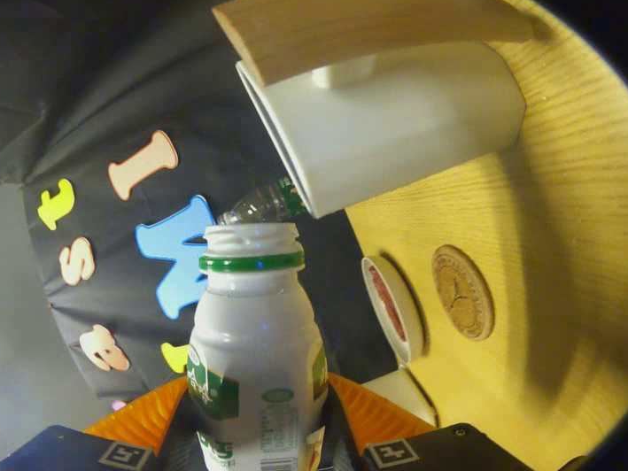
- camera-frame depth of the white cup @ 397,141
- around 7.7 cm
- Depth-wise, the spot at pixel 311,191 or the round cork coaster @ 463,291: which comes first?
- the spot at pixel 311,191
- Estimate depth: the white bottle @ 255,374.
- around 8.3 cm
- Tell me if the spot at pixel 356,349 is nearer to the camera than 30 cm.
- no
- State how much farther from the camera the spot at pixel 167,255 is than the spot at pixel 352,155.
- around 76.0 cm
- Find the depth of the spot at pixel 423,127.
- around 7.6 cm
